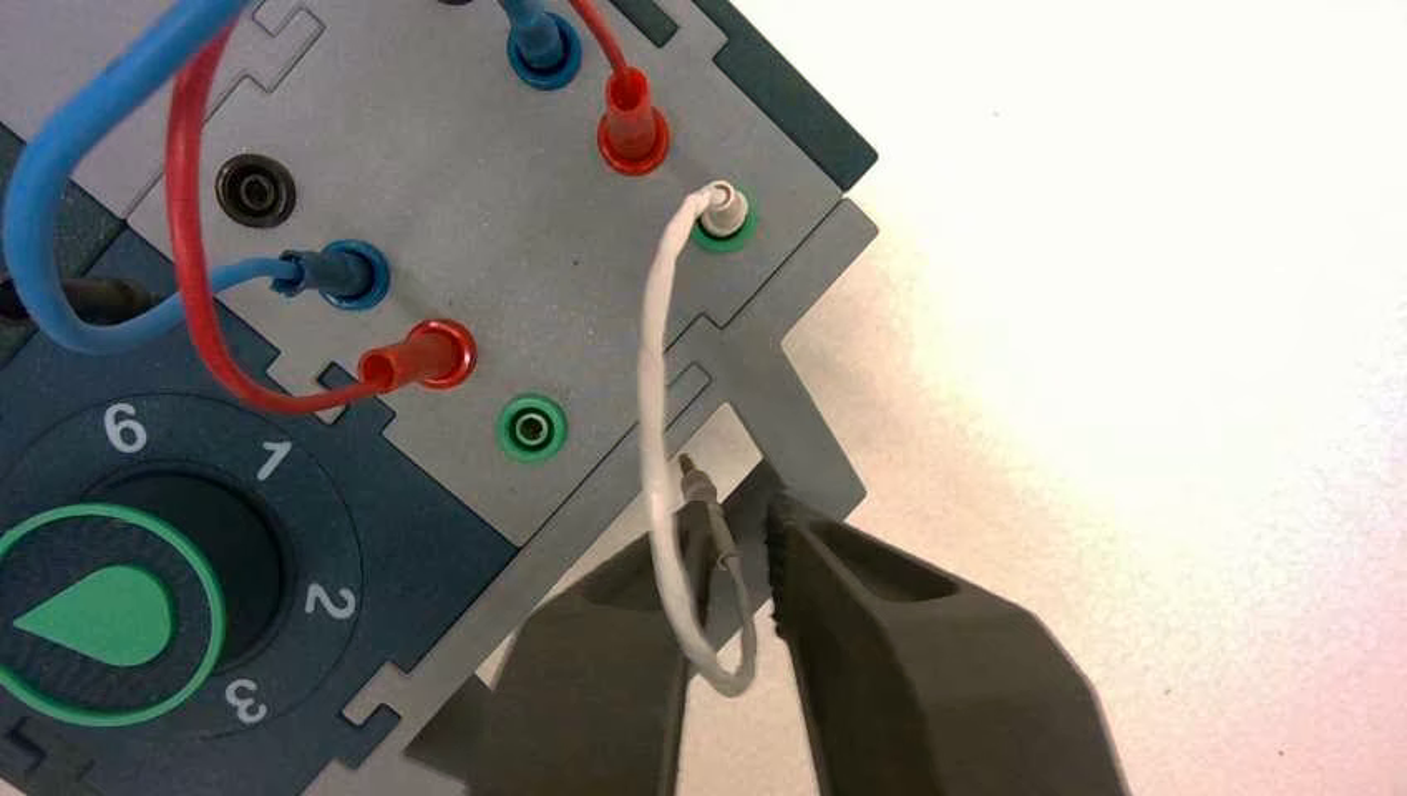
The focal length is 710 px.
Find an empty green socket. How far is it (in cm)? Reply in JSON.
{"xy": [531, 430], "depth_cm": 14.5}
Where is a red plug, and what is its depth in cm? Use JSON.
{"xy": [423, 355], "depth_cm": 12.2}
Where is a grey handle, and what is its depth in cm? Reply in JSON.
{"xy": [842, 476], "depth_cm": 15.0}
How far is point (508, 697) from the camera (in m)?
0.070
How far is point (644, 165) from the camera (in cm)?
13.5
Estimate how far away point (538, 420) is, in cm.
14.5
